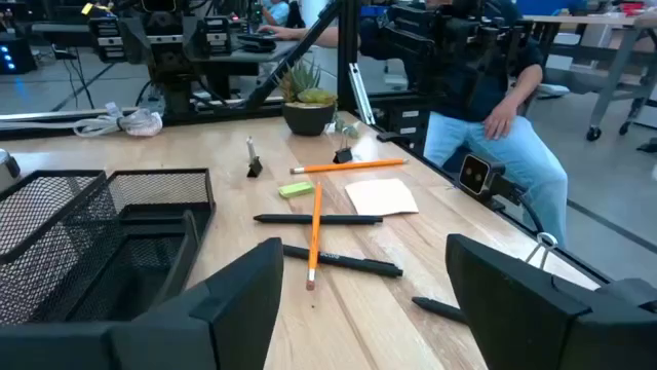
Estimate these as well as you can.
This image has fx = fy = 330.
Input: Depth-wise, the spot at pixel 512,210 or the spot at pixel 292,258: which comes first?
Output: the spot at pixel 292,258
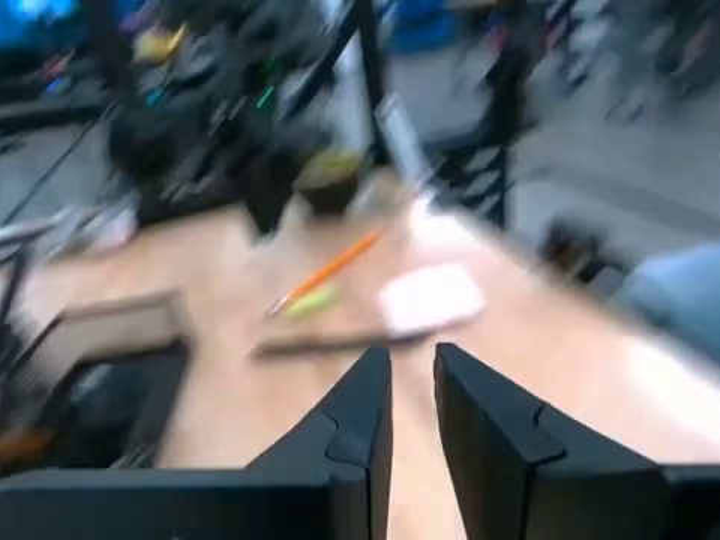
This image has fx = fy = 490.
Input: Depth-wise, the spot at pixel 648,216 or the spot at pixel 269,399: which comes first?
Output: the spot at pixel 269,399
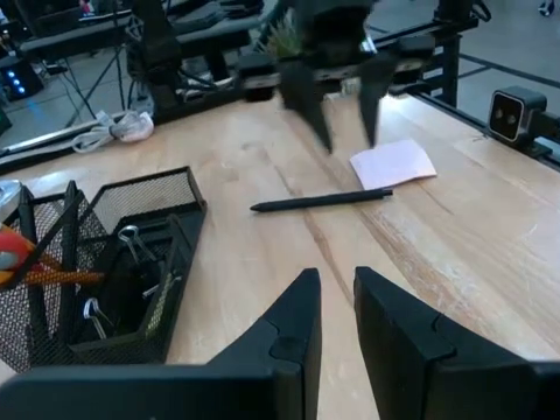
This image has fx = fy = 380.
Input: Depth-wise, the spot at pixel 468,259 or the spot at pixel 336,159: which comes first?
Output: the spot at pixel 468,259
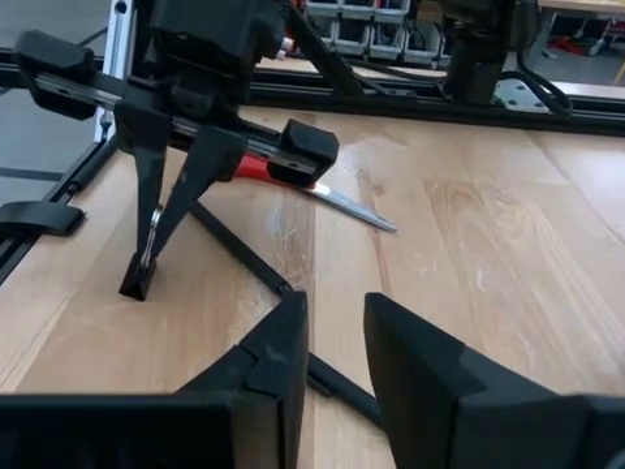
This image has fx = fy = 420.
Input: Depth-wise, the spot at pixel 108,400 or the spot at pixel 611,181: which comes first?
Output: the spot at pixel 108,400
